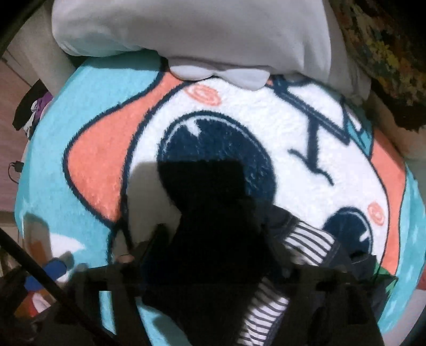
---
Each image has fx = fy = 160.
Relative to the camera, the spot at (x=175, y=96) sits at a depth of 5.5 inches.
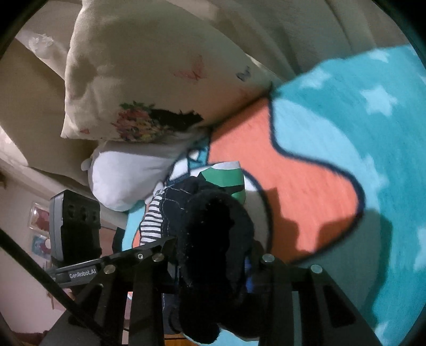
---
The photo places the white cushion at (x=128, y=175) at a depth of 13.8 inches.
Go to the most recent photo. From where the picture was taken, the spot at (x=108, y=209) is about 21.1 inches away.
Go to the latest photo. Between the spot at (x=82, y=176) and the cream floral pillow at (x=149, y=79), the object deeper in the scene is the spot at (x=82, y=176).
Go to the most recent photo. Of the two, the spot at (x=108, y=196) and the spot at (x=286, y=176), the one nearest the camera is the spot at (x=286, y=176).
